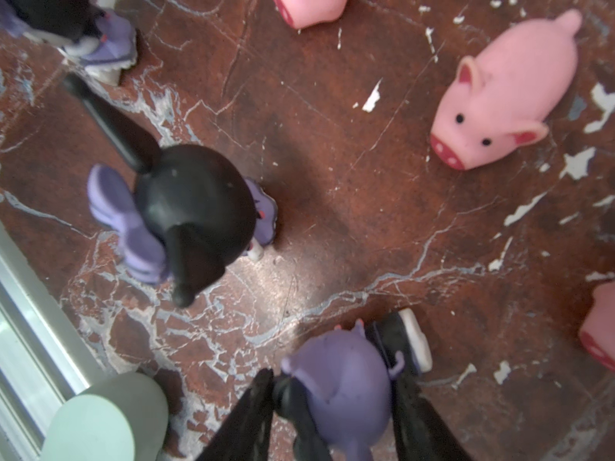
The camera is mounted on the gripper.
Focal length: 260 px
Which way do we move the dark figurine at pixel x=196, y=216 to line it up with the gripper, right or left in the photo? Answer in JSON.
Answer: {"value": "right"}
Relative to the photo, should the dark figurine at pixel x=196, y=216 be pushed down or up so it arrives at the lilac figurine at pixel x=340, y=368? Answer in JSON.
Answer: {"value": "down"}
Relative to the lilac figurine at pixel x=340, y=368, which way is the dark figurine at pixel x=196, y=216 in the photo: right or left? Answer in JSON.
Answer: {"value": "left"}
